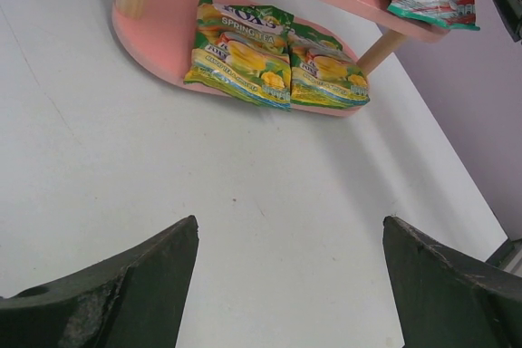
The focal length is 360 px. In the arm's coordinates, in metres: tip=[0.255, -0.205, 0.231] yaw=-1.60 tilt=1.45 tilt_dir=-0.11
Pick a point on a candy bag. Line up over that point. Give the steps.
Candy bag: pixel (240, 59)
Spot straight below the gripper: (163, 313)
Offset right in the image: about 0.025 m
Offset up in the image: about 0.280 m
Image right, in the arm's axes = (cos(yaw), sin(yaw)) = (cos(-1.60), sin(-1.60)) = (-0.029, -1.000)
Image up, in the arm's axes = (-sin(yaw), cos(yaw)) = (1.000, -0.029)
Move = offset right * image right + offset up * image up = 0.025 * (-0.029, -1.000) + 0.280 * (1.000, -0.029) = (0.279, -0.033) m
Target = tip + move = (0.255, -0.205) + (0.279, -0.033) = (0.534, -0.238) m
Length of the move = sqrt(0.279^2 + (-0.033)^2) = 0.281 m
Lined up before moving (within 0.02 m)? 0.281 >= 0.02, so no
